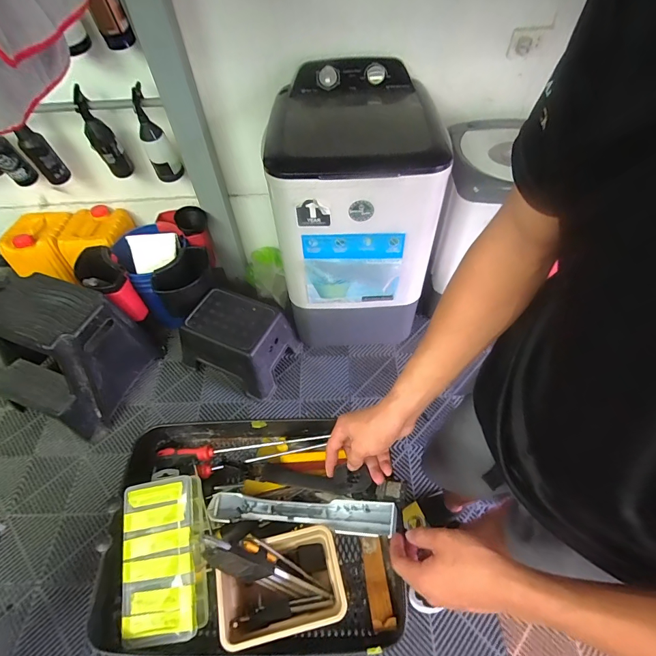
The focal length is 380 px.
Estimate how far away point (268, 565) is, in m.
0.510
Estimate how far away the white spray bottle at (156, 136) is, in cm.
130.7
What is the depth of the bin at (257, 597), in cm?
53.8
